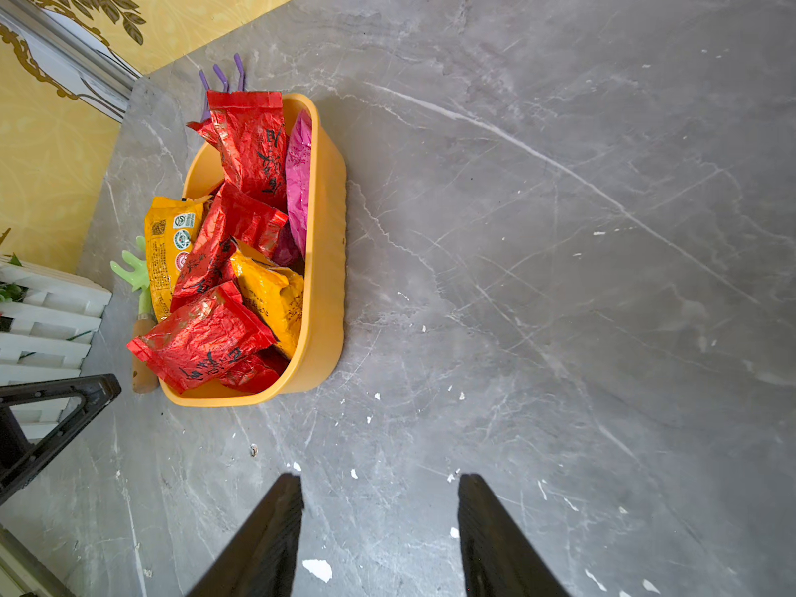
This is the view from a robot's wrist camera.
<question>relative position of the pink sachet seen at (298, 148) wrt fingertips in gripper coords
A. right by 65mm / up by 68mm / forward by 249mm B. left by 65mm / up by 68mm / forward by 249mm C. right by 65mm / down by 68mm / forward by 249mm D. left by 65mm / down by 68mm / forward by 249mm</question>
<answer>B</answer>
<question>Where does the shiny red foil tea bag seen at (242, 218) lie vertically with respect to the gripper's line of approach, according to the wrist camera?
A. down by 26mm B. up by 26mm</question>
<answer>B</answer>
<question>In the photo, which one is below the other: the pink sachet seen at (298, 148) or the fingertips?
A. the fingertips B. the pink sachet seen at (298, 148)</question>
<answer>A</answer>
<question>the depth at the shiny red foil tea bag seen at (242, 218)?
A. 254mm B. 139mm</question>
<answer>A</answer>
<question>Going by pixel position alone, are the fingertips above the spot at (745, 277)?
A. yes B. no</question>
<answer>B</answer>
